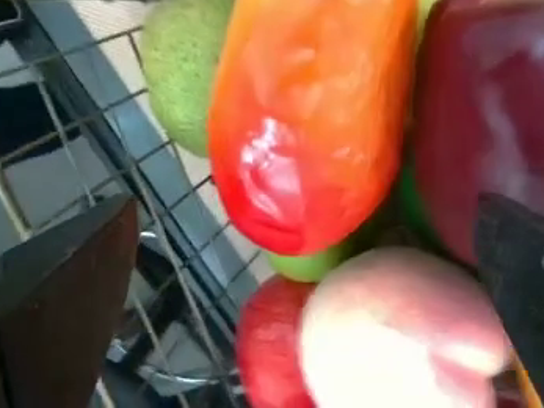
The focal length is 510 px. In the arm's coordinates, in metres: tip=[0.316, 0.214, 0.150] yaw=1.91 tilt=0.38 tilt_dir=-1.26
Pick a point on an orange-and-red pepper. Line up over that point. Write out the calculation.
Orange-and-red pepper: pixel (323, 79)
Where the gripper would land: (344, 156)
Error right in the image ≈ -0.006 m
Error up in the image ≈ 0.021 m
Image right, in the arm's axes = (cos(yaw), sin(yaw)) = (cos(1.91), sin(1.91)) = (-0.333, 0.943)
Image up, in the arm's axes = (-sin(yaw), cos(yaw)) = (-0.943, -0.333)
Move = error right · image right + error up · image up = -0.006 · (-0.333, 0.943) + 0.021 · (-0.943, -0.333) = (-0.018, -0.013) m
Goal = tip + move = (0.316, 0.214) + (-0.018, -0.013) = (0.298, 0.201) m
Distance to move = √((-0.018)² + (-0.013)²) = 0.022 m
Lined up before the move (within 0.02 m)? 0.022 ≥ 0.02, so no
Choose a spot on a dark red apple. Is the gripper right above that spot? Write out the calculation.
Dark red apple: pixel (543, 112)
Where the gripper would land: (344, 156)
Error right in the image ≈ 0.046 m
Error up in the image ≈ 0.018 m
Image right, in the arm's axes = (cos(yaw), sin(yaw)) = (cos(1.91), sin(1.91)) = (-0.333, 0.943)
Image up, in the arm's axes = (-sin(yaw), cos(yaw)) = (-0.943, -0.333)
Move = error right · image right + error up · image up = 0.046 · (-0.333, 0.943) + 0.018 · (-0.943, -0.333) = (-0.032, 0.037) m
Goal = tip + move = (0.316, 0.214) + (-0.032, 0.037) = (0.284, 0.251) m
Distance to move = √((-0.032)² + 0.037²) = 0.049 m
Lined up (within 0.02 m)? 0.049 ≥ 0.02, so no
